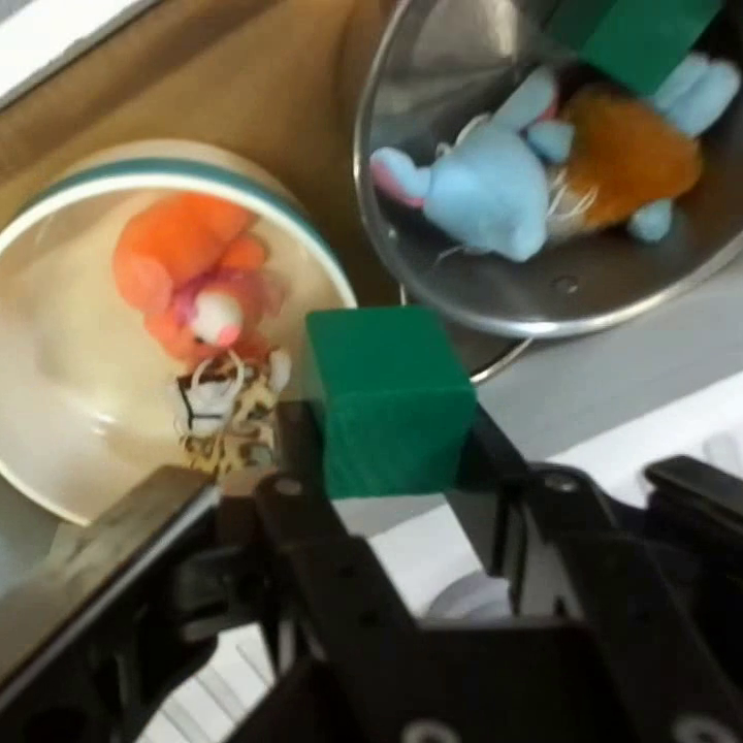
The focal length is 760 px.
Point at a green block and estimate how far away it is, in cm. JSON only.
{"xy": [393, 402], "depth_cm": 14.5}
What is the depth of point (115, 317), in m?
0.281
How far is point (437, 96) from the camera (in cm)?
23.9
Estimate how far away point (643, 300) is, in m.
0.231
